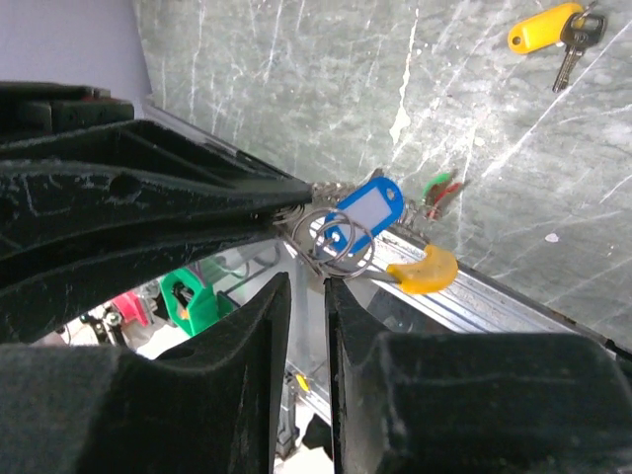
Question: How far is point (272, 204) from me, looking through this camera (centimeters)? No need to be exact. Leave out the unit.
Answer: 15

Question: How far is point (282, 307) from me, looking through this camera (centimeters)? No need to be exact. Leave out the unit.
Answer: 12

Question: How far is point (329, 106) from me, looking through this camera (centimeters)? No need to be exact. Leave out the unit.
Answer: 44

